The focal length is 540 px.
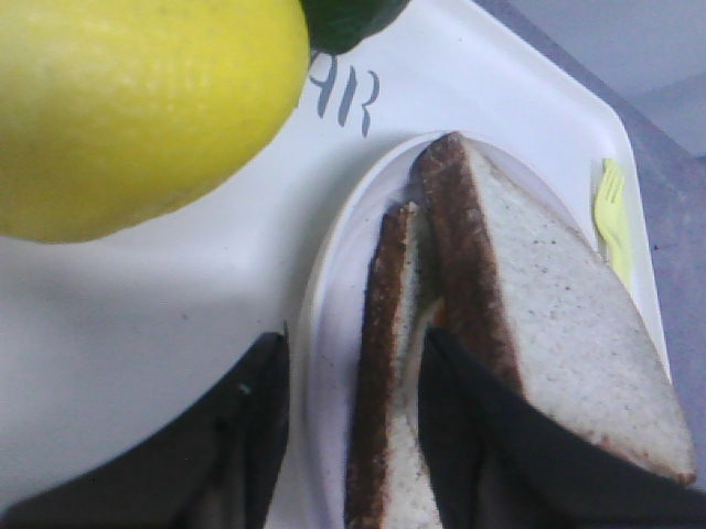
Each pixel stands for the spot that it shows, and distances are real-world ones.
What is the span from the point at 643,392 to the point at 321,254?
0.132m

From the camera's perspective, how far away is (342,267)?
17.8 cm

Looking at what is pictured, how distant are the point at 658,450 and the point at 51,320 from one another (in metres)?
0.193

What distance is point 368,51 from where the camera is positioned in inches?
8.86

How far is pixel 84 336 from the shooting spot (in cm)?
13.1

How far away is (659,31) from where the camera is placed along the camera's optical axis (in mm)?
393

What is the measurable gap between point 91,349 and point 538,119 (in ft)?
0.882

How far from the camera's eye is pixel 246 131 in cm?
11.4

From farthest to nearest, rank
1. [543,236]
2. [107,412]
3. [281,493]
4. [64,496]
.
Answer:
[543,236]
[281,493]
[107,412]
[64,496]

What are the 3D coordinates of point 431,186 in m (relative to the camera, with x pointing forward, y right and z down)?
(0.189, 0.027, -0.019)

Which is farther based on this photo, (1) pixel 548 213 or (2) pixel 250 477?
(1) pixel 548 213

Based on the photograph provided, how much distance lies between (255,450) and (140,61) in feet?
0.224

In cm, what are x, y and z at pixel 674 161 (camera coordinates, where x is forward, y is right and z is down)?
(48.1, 28.3, -6.9)

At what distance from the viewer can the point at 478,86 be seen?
0.277 meters

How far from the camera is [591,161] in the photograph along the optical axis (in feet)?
1.146

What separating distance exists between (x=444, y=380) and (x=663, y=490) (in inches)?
1.66

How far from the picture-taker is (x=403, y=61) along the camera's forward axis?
240mm

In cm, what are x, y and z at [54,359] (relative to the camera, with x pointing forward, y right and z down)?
(12.6, -6.9, 2.8)

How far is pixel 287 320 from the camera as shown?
173 mm

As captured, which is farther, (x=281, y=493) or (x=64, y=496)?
(x=281, y=493)

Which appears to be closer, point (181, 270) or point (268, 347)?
point (268, 347)

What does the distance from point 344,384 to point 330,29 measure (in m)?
0.108

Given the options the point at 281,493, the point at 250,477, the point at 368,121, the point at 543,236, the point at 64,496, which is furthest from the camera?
the point at 368,121
